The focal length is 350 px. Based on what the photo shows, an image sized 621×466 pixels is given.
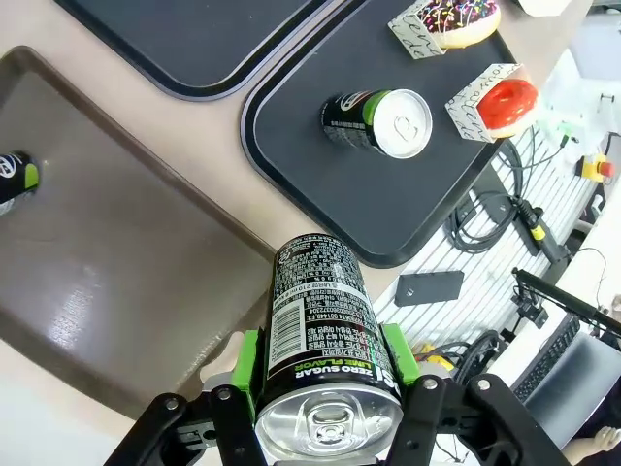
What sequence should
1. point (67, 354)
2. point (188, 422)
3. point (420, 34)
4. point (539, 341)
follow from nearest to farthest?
point (188, 422), point (420, 34), point (67, 354), point (539, 341)

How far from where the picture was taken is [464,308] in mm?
725

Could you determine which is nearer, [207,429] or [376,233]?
[207,429]

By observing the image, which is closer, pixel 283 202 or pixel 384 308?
pixel 283 202

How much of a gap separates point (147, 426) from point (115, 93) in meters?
0.296

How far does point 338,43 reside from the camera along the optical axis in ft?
1.049

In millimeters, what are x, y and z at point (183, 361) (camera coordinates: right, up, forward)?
(-150, -147, 381)

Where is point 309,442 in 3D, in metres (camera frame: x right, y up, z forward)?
(0.000, -0.069, 0.105)

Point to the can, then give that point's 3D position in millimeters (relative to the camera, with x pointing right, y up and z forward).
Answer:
[320,320], at (4, -30, 125)

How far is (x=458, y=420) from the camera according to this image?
3.82 inches

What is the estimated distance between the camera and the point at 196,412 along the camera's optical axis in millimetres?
100

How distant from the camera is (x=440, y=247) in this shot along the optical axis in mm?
640

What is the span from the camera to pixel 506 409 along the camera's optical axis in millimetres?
86

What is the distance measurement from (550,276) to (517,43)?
0.652 metres

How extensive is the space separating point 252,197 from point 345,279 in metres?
0.218

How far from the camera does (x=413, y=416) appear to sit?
91mm

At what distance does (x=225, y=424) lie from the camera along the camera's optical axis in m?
0.090

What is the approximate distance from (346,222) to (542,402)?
3.176ft
